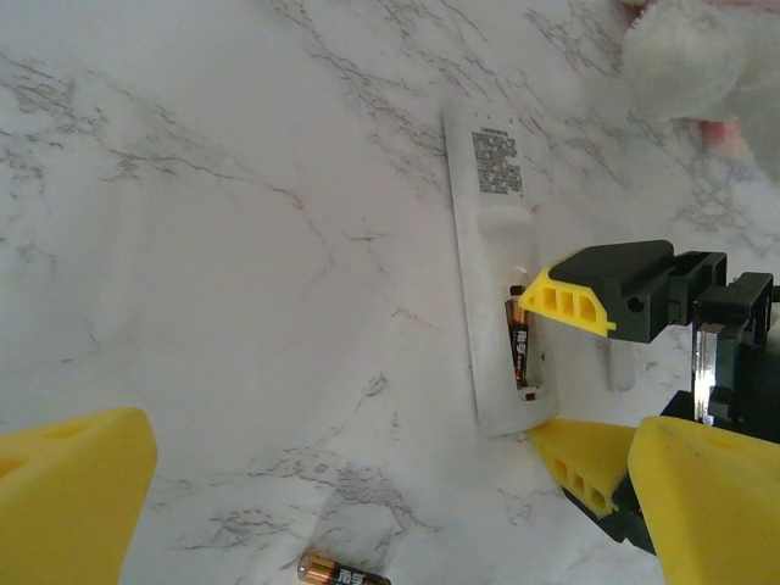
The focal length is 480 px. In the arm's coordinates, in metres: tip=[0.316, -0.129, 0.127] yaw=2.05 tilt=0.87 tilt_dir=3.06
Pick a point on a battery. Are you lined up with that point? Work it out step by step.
Battery: pixel (318, 563)
Where the gripper would land if it went straight down: (240, 409)
Gap right in the image ≈ 0.033 m
Gap up in the image ≈ -0.061 m
Image right, in the arm's axes = (cos(yaw), sin(yaw)) = (cos(2.05), sin(2.05)) = (-0.461, 0.887)
Image up, in the arm's axes = (-sin(yaw), cos(yaw)) = (-0.887, -0.461)
Move = gap right × image right + gap up × image up = 0.033 × (-0.461, 0.887) + (-0.061) × (-0.887, -0.461) = (0.039, 0.057) m
New position = tip + move = (0.316, -0.129) + (0.039, 0.057) = (0.355, -0.072) m
Distance to move = √(0.039² + 0.057²) = 0.069 m
Lined up (within 0.02 m)? 0.069 ≥ 0.02, so no
